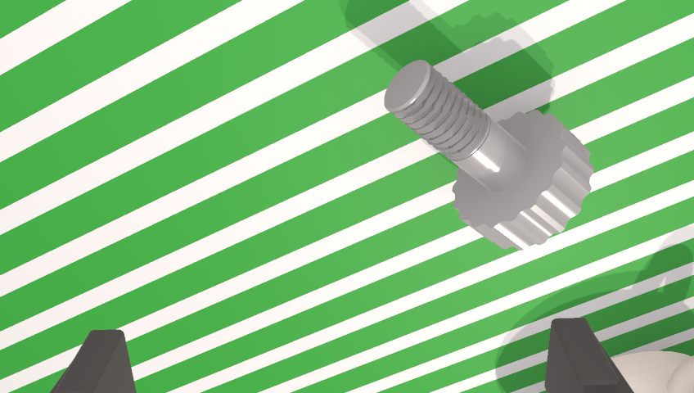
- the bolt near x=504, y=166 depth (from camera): 18.1 cm
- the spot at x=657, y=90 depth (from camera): 20.2 cm
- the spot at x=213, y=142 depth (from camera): 19.9 cm
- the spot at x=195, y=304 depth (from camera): 24.3 cm
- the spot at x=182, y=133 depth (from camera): 19.6 cm
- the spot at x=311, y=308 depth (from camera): 25.0 cm
